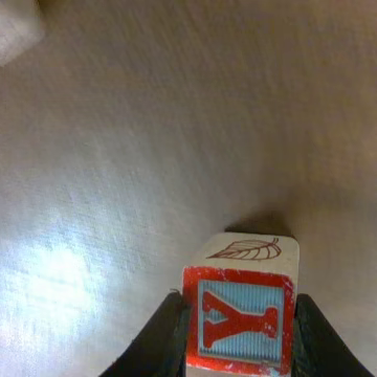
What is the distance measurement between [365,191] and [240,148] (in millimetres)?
41

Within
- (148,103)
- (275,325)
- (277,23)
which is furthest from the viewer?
(148,103)

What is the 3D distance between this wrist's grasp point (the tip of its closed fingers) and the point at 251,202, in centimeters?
3.6

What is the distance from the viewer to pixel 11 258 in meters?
0.166

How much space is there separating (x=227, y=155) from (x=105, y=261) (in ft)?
0.227

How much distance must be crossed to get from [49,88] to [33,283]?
3.42 inches

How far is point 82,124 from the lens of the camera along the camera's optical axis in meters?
0.134

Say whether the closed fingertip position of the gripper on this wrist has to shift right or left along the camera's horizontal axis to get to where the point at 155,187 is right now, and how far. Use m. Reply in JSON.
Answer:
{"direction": "left", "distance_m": 0.025}

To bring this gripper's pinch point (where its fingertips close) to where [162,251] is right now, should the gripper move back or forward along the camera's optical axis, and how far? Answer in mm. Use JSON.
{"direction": "forward", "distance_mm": 37}

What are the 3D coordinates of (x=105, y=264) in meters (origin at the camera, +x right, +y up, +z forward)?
(-0.033, -0.031, 0.144)

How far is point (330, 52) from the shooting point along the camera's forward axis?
9.2 centimetres

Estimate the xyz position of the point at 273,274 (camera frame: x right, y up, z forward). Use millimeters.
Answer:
(20, -20, 78)

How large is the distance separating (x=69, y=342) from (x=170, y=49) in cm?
13.5

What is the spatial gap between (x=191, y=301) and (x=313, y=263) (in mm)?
47

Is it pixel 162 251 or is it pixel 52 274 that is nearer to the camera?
pixel 162 251

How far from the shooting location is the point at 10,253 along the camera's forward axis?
166 mm

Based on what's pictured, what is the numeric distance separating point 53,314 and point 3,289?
1.16 inches

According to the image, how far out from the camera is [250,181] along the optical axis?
0.111 m

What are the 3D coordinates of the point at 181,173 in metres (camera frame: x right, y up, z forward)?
(-0.002, 0.005, 0.121)

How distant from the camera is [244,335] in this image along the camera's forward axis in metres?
0.079

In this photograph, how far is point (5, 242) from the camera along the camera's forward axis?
0.165m

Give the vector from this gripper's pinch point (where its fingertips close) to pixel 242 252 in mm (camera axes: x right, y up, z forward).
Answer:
(2, 16, 1)

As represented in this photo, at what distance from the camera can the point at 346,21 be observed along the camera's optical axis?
89 millimetres

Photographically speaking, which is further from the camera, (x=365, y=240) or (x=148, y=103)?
(x=148, y=103)

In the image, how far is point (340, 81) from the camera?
93 millimetres

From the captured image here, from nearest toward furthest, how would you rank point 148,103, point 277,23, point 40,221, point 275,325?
point 275,325, point 277,23, point 148,103, point 40,221

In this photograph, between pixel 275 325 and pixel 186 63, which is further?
pixel 186 63
